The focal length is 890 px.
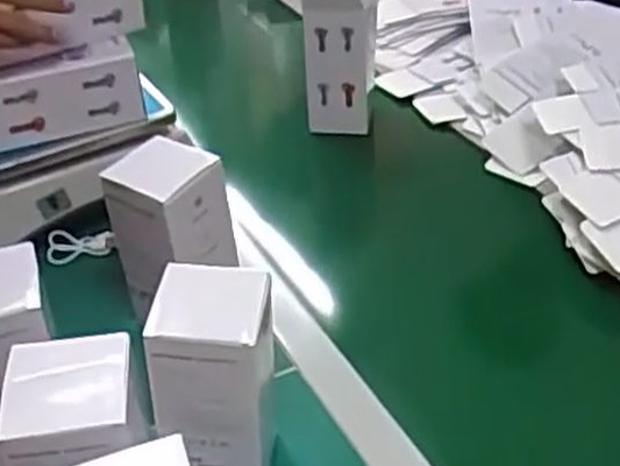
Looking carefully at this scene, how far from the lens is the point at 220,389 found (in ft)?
1.889

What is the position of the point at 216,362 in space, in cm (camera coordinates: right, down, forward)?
(-5.8, 8.1, 56.2)

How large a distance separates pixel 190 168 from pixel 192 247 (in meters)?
0.070

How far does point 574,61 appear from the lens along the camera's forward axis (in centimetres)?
102.3

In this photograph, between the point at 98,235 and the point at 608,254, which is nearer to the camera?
the point at 608,254

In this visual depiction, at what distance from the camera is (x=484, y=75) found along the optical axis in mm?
1039

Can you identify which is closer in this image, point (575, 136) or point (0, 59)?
point (0, 59)

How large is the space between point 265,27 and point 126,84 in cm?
65.7

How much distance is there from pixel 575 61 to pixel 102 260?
582 millimetres

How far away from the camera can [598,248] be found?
2.635 feet

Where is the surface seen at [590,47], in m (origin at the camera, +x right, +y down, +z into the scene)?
(0.332, -0.219, 1.027)

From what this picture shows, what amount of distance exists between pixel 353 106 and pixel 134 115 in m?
0.279

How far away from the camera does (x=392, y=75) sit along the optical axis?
119.3 centimetres

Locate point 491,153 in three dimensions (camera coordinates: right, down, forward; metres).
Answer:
(0.203, -0.089, 0.981)

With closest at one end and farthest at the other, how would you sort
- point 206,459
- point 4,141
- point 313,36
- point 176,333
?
point 176,333
point 206,459
point 4,141
point 313,36

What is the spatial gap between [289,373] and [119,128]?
296 mm

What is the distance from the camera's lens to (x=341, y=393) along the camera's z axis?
2.407 ft

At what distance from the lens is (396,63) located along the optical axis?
1201 mm

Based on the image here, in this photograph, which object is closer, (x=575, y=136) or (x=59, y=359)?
(x=59, y=359)

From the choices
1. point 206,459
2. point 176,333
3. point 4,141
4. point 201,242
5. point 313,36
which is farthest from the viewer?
point 313,36

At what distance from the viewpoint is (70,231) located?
2.861 feet

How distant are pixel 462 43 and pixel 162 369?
79.2cm

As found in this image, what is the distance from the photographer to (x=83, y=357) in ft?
1.832
